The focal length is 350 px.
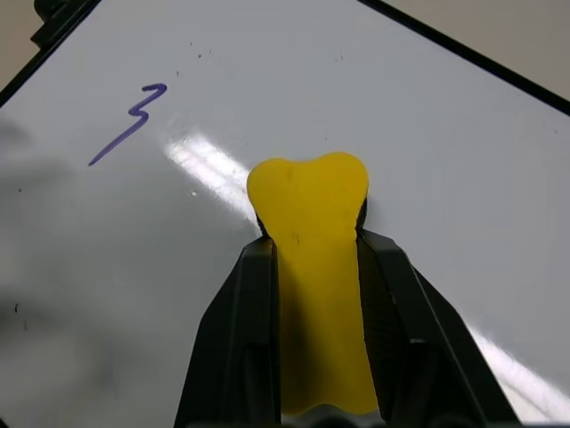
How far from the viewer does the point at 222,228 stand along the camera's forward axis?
122 mm

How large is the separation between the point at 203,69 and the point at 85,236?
77 mm

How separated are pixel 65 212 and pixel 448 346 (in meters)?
0.130

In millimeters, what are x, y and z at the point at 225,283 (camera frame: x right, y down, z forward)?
(-12, 15, 76)

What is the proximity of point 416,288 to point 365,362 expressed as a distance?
0.030 metres

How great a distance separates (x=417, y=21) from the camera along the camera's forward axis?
13.3 centimetres

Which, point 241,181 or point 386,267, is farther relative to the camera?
point 241,181

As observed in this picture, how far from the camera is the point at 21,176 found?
0.132 metres

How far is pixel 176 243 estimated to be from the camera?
0.398 ft

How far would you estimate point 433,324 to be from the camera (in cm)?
6.3

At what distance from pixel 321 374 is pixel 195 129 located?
94 mm

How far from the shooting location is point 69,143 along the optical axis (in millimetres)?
134

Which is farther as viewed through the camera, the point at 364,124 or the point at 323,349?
the point at 364,124

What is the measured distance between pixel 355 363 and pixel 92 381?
0.082 m

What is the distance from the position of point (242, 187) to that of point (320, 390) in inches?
2.72

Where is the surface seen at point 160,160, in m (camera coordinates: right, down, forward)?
(-0.045, -0.020, 0.130)

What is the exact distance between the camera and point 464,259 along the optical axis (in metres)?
0.111

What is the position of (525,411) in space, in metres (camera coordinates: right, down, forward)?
(0.069, 0.056, 0.098)

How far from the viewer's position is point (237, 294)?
0.070 metres

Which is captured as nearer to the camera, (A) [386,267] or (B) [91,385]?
(A) [386,267]

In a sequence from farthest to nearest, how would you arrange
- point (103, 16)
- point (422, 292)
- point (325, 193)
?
1. point (103, 16)
2. point (325, 193)
3. point (422, 292)

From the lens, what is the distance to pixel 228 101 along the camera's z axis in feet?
0.438

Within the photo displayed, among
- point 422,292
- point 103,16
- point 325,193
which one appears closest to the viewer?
point 422,292
